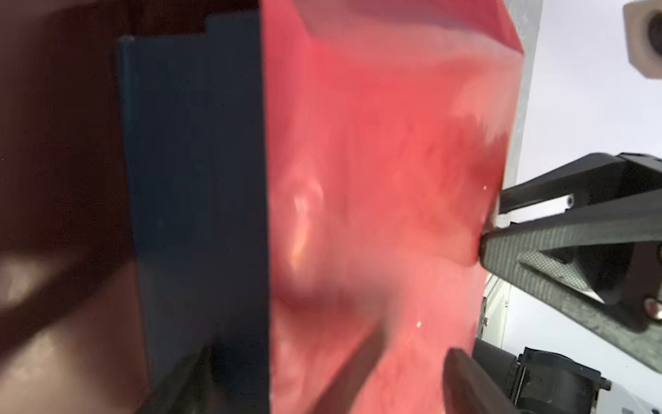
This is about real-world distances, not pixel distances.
distance from pixel [10, 267] to pixel [386, 87] is roughly 4 inches
Pixel [638, 335] appears at a camera distance of 6 inches.
Of pixel [528, 102] and pixel [386, 87], the shallower in depth is pixel [386, 87].
Pixel [189, 392] lies at roughly 3 inches from the camera.
Seen from the camera, pixel [10, 267] lies at a depth of 4 inches.
